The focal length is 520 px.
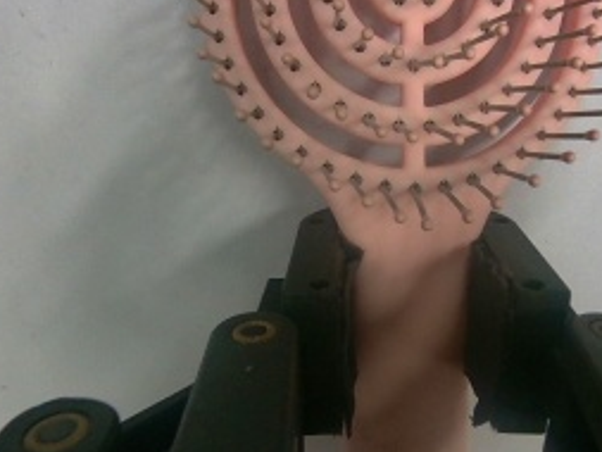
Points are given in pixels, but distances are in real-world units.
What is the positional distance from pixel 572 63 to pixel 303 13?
0.040 metres

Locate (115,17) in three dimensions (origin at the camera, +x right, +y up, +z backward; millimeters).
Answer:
(-34, 39, -101)

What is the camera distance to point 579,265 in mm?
106

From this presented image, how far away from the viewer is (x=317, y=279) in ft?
0.248

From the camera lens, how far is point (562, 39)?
0.071m

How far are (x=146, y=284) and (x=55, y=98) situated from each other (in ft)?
0.132

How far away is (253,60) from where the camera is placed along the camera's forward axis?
0.078m

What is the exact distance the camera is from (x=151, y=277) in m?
0.112

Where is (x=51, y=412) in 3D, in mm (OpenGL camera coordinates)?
(-29, -22, -63)

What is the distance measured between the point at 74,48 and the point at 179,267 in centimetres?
4.6

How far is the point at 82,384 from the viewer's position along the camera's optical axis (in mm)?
119

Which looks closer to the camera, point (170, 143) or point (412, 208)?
point (412, 208)

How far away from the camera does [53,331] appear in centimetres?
11.6

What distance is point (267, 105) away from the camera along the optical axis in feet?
0.252

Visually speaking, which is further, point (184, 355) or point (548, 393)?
point (184, 355)

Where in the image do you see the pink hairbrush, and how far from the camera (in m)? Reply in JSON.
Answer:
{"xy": [410, 101], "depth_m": 0.074}

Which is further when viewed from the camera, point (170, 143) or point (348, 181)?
point (170, 143)

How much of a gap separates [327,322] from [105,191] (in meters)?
0.059
